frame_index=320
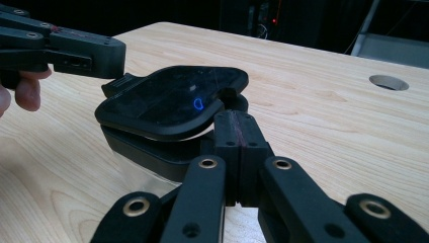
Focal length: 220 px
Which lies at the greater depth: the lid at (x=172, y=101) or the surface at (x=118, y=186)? surface at (x=118, y=186)
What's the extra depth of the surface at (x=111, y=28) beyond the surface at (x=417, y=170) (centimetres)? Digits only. 100.9
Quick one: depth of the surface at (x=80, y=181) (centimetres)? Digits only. 19.3
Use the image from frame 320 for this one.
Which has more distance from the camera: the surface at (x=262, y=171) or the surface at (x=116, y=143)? surface at (x=116, y=143)
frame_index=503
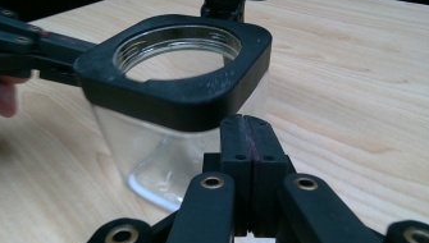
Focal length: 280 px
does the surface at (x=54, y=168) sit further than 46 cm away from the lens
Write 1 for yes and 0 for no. 0
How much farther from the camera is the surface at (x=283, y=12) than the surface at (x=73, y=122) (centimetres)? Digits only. 17.1
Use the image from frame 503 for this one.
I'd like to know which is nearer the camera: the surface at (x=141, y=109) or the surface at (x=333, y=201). surface at (x=333, y=201)
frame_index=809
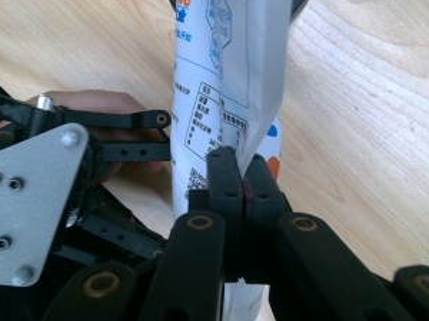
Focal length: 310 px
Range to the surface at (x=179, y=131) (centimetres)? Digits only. 14.8
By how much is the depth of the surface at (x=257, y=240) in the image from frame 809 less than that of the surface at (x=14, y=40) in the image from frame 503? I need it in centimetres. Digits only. 6.4
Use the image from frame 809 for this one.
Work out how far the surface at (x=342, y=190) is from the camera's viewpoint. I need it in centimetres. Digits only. 26.2
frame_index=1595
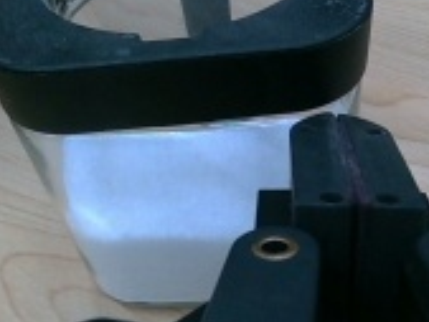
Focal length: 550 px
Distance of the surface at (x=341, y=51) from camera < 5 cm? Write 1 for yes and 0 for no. 0
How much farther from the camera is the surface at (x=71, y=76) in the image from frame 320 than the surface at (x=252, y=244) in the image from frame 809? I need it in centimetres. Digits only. 27.5
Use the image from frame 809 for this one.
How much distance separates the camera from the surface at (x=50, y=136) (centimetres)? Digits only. 12.0
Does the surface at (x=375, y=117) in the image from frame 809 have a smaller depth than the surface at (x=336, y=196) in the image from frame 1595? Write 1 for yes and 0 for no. 0
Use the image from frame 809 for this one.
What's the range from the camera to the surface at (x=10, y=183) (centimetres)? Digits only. 11.4
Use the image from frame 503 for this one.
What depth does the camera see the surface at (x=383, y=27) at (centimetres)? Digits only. 33.7
